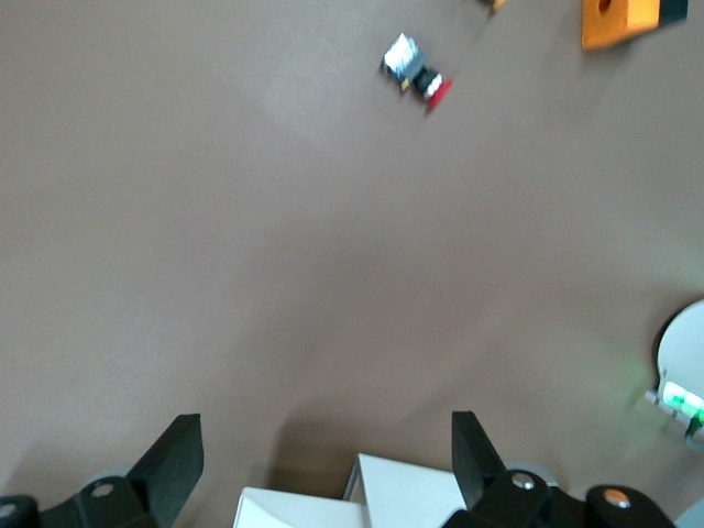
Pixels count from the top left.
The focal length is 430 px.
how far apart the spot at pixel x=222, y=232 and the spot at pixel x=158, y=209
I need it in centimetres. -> about 7.6 cm
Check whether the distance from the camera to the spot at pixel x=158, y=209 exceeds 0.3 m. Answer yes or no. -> yes
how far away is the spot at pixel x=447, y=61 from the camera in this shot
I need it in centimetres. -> about 48.8 cm
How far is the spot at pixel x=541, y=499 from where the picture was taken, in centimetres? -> about 9.8 cm
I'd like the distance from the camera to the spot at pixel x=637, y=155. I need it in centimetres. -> about 54.0 cm
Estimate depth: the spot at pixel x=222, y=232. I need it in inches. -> about 19.8 in
